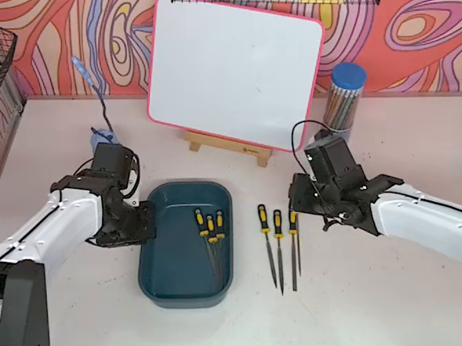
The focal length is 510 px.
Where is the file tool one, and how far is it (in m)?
(266, 229), 0.990 m
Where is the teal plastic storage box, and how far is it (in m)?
(178, 267), 0.922 m
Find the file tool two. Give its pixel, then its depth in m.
(278, 220), 0.998 m
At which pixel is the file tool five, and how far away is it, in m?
(218, 215), 1.001 m
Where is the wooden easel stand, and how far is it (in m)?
(196, 140), 1.109 m
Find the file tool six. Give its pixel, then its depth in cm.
(204, 232), 98.2 cm
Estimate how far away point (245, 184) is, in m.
1.054
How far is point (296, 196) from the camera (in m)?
0.853
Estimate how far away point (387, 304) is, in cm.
89.2
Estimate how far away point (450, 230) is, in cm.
56.3
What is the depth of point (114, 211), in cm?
70.4
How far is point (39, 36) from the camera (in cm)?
112.6
